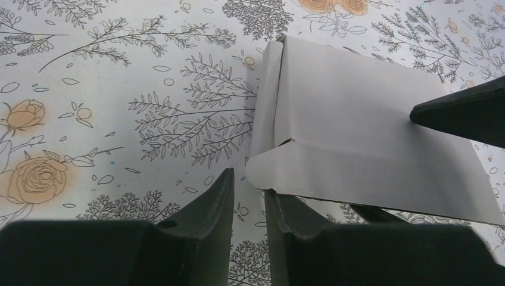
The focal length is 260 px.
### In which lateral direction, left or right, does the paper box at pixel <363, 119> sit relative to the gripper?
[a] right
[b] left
a

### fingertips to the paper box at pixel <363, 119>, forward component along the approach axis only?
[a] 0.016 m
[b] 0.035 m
a

